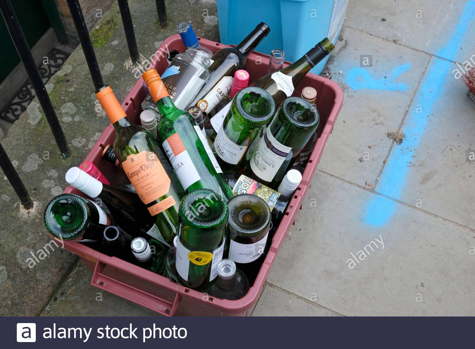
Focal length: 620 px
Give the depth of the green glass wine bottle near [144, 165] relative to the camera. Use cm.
Around 98.8 cm.

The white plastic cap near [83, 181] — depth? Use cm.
Around 94.1 cm.

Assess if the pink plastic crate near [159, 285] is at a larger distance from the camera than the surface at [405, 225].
No.

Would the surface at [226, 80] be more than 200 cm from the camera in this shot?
No.

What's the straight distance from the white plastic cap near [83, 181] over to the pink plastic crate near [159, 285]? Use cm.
Around 19.5 cm.

